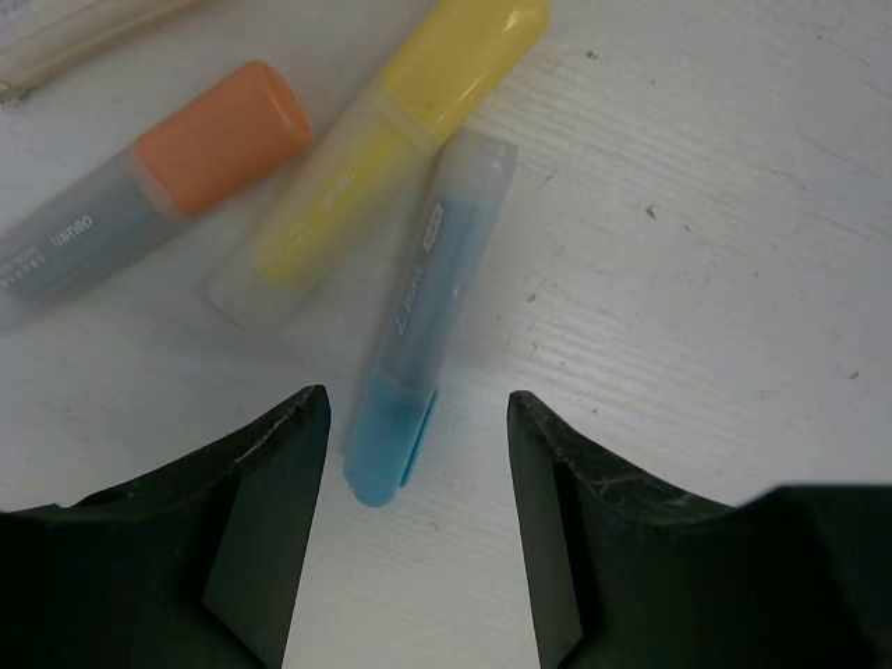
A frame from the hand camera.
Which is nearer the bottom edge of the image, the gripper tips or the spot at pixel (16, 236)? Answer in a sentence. The gripper tips are closer to the bottom edge than the spot at pixel (16, 236).
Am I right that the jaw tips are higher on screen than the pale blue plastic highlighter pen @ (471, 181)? No.
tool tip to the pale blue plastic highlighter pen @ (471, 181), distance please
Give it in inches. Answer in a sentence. The separation between the fingertips and the pale blue plastic highlighter pen @ (471, 181) measures 2.4 in.
